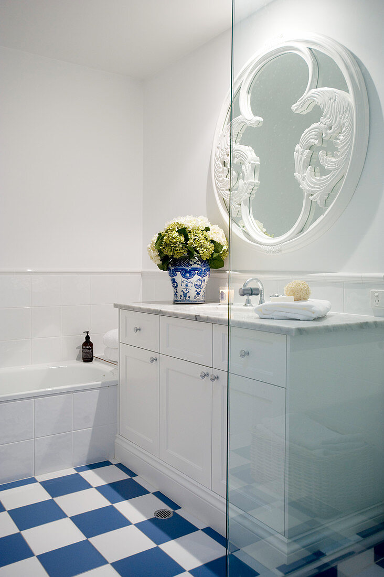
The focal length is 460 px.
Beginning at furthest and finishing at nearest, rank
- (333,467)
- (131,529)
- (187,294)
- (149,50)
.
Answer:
1. (149,50)
2. (187,294)
3. (131,529)
4. (333,467)

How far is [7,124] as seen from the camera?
9.40 ft

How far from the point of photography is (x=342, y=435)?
89cm

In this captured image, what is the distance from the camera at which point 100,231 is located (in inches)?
129

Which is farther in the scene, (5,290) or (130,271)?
(130,271)

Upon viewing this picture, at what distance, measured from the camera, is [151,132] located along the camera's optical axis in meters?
3.34

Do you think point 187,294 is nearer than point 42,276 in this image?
Yes

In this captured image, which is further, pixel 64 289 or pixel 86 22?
pixel 64 289

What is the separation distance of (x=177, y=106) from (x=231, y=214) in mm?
2269

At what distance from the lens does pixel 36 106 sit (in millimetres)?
2977

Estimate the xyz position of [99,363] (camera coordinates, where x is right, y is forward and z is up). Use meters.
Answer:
(-0.61, 3.00, -0.50)

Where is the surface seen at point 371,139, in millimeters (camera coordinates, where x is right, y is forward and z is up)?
(325, 826, 269)

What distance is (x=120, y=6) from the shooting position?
2.40 meters

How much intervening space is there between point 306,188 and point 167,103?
252 centimetres

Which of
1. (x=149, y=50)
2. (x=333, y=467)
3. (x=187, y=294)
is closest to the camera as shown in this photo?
(x=333, y=467)

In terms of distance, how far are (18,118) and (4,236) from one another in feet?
2.50

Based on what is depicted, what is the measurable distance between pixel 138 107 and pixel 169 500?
269 cm

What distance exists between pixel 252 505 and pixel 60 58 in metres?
3.01

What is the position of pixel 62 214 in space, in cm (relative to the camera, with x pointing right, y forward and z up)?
(-88, 310, 51)

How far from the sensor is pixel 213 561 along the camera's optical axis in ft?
5.43

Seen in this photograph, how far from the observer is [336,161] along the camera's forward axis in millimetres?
874

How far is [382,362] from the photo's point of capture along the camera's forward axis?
844 millimetres

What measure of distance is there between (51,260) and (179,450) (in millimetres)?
1616
